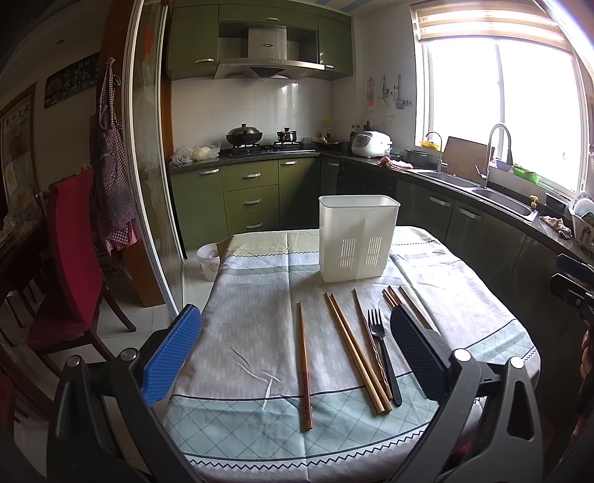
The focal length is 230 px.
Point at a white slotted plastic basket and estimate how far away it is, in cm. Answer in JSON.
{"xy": [357, 225], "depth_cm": 38.5}
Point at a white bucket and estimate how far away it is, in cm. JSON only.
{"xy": [207, 253], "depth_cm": 164.0}
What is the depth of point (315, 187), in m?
2.022
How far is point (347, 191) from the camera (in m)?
1.671
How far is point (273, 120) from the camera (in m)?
2.104
